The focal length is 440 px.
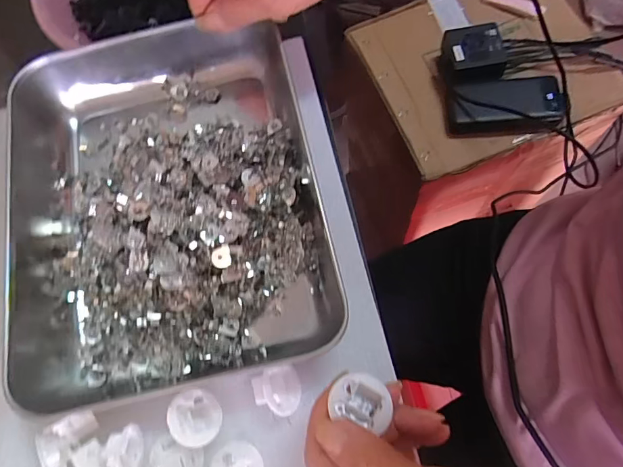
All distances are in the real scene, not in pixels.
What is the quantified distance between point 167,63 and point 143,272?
0.173 metres

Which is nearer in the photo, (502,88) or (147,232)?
(147,232)

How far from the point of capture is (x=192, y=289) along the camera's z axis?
11.05 inches

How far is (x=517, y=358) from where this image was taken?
358 millimetres

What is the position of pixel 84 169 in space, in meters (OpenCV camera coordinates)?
(-0.175, -0.049, 0.345)

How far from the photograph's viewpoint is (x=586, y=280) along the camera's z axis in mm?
319

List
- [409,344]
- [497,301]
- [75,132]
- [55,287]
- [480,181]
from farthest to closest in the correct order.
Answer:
[480,181] > [409,344] > [497,301] > [75,132] > [55,287]

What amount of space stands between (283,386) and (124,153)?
20.8 cm

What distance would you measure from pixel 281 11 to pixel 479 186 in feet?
1.710

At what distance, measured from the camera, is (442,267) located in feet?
1.755

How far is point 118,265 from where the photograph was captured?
289 millimetres

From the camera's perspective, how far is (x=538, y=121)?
611 mm

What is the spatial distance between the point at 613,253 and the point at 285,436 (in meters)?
0.256

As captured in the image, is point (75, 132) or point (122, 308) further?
point (75, 132)

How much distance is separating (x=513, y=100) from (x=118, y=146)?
0.523 m

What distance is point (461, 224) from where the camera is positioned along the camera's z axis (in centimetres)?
54.0

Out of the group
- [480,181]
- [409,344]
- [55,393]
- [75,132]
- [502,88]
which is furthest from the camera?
[480,181]

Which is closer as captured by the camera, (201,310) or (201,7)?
(201,310)

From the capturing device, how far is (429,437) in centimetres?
23.3

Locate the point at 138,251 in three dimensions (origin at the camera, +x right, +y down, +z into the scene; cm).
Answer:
(-11.0, 1.1, 28.0)

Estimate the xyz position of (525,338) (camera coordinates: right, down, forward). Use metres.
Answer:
(0.183, 0.090, 0.362)

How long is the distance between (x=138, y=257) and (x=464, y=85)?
52.8 cm

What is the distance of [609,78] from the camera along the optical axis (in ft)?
2.110
